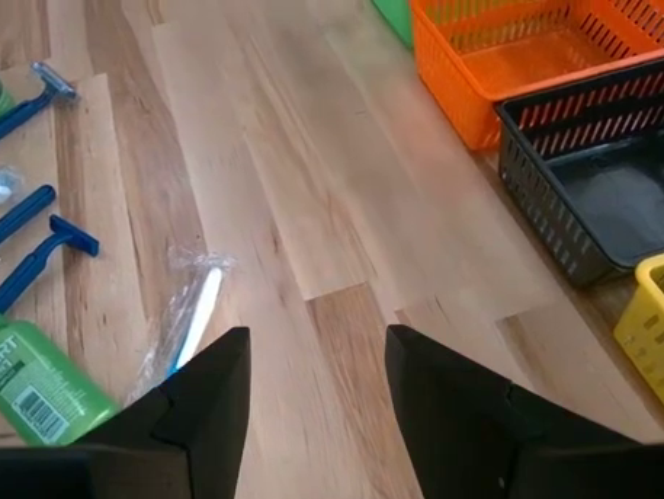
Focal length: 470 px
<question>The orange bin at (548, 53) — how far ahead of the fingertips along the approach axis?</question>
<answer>11.1 in</answer>
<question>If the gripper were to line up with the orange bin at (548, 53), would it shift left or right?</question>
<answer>Right</answer>
